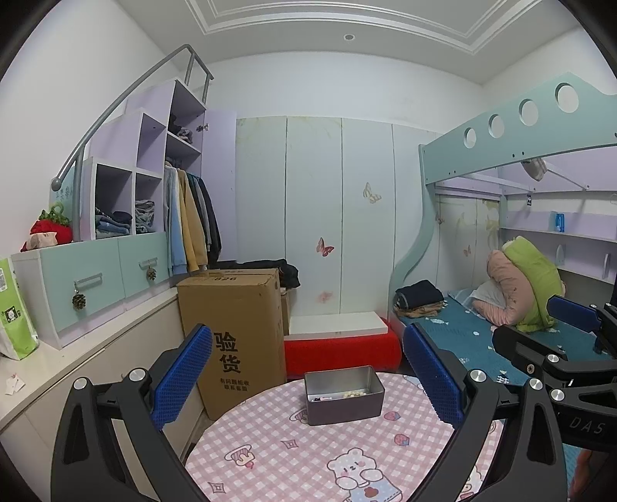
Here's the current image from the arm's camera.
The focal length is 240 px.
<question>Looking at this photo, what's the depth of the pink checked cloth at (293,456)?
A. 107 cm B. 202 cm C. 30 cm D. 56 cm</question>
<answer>C. 30 cm</answer>
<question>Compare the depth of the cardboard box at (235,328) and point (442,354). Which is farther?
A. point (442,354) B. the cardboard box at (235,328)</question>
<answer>B. the cardboard box at (235,328)</answer>
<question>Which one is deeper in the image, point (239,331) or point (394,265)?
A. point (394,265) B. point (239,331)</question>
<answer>A. point (394,265)</answer>
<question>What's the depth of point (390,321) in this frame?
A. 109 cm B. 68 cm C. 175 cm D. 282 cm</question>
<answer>C. 175 cm</answer>
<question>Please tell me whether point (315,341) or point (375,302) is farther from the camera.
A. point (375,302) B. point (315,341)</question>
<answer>A. point (375,302)</answer>
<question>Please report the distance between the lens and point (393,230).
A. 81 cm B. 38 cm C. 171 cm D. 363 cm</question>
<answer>C. 171 cm</answer>
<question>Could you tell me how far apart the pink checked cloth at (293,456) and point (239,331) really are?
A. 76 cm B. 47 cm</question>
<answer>A. 76 cm</answer>
